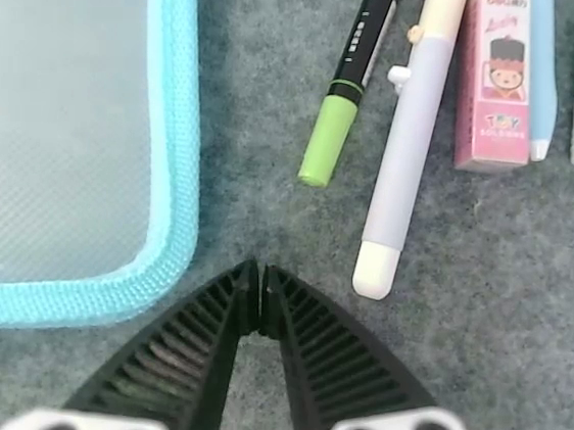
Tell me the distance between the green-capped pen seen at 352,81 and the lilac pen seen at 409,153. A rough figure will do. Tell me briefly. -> 1 inch or so.
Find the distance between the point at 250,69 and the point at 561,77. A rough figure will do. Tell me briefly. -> Around 4 inches, point to point.
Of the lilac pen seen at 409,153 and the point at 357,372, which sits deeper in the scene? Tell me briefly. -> The lilac pen seen at 409,153.
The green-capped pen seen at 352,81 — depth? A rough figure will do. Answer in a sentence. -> It's roughly 5 inches from the lens.
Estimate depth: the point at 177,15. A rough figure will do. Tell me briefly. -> 5 inches or so.
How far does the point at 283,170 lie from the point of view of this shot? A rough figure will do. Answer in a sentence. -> That's 6 inches.
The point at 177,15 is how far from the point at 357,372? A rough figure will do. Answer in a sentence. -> They're about 4 inches apart.
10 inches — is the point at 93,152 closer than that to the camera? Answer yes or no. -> Yes
